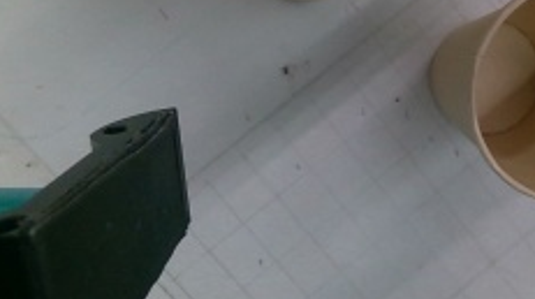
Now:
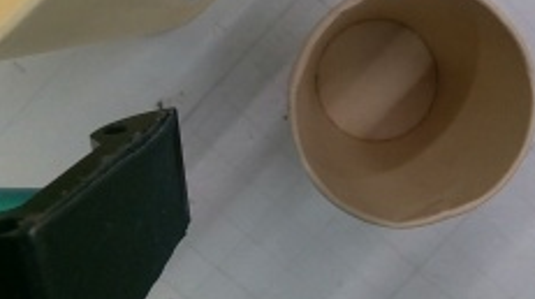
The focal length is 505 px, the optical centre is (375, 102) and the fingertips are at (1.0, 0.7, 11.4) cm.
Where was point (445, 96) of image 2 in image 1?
out of view
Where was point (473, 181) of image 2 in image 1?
out of view
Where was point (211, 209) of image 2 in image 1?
[314, 177]
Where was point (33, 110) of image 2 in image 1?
[168, 56]
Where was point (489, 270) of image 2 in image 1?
out of view
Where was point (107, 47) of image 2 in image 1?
[247, 8]
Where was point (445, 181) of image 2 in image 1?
out of view
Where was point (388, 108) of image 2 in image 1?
[493, 105]
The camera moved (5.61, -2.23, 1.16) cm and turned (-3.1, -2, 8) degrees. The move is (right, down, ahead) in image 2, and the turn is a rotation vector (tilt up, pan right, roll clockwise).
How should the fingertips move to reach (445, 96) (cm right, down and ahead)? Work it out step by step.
In image 1: out of view, so can't triangulate
Estimated depth ≈ 21.5 cm
Right of the camera = (x - centre x) · depth / focal length = (445 - 375) · 21.5 / 505 = 3.0 cm
Down from the camera = (y - centre y) · depth / focal length = (96 - 102) · 21.5 / 505 = -0.3 cm
From the fingertips = (right, down, depth) - fingertips = (3.0, -0.3, 21.5) - (1.0, 0.7, 11.4) = (2.0, -1.0, 10.1) cm
Is that point where the fingertips would close? no
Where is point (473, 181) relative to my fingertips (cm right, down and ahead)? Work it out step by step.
In image 1: out of view, so can't triangulate
Estimated depth ≈ 15.9 cm
Right of the camera = (x - centre x) · depth / focal length = (473 - 375) · 15.9 / 505 = 3.1 cm
Down from the camera = (y - centre y) · depth / focal length = (181 - 102) · 15.9 / 505 = 2.5 cm
From the fingertips = (right, down, depth) - fingertips = (3.1, 2.5, 15.9) - (1.0, 0.7, 11.4) = (2.1, 1.8, 4.5) cm
Is that point where the fingertips would close? no
